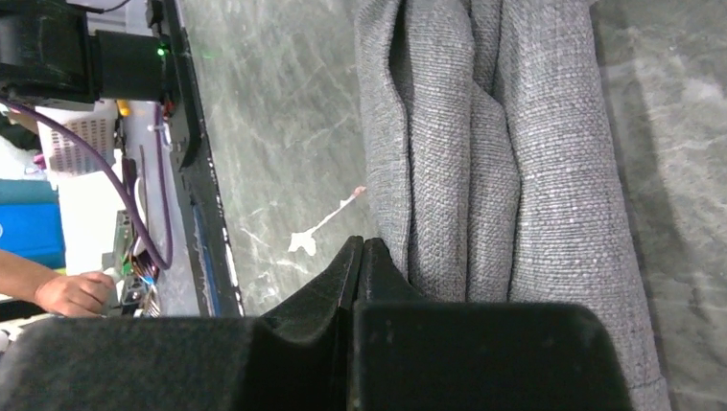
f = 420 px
The image puts pixel (24, 26) at a depth of thirty-two centimetres.
From the lens, pixel (49, 279) is about seventy-six centimetres away.
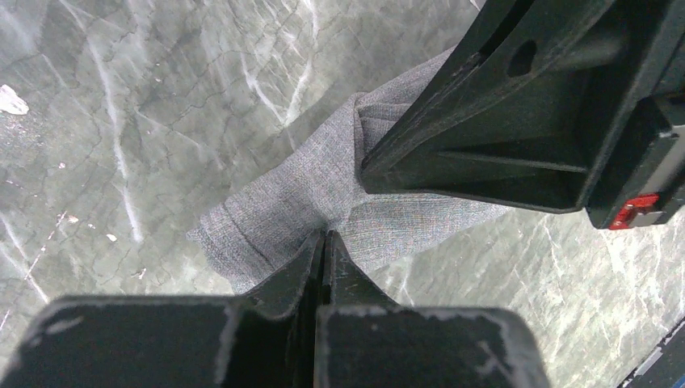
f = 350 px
The image puts pixel (213, 191) at a depth of sixteen centimetres.
From the lens, pixel (606, 72) is about nine centimetres away.
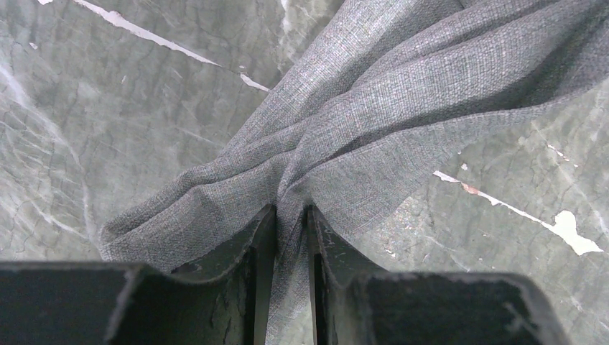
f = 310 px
The image puts pixel (19, 75) at a depth of fifteen centimetres.
From the lens, pixel (498, 244) is about seventeen centimetres away.
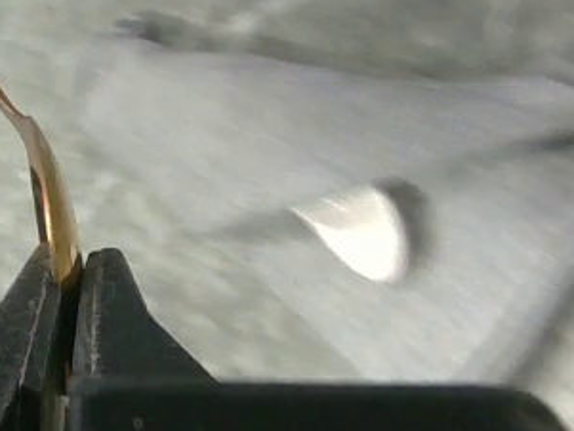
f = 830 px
The image puts pixel (328, 166) at a depth of thirty-two centimetres.
From the lens, pixel (445, 399) is about four centimetres away.
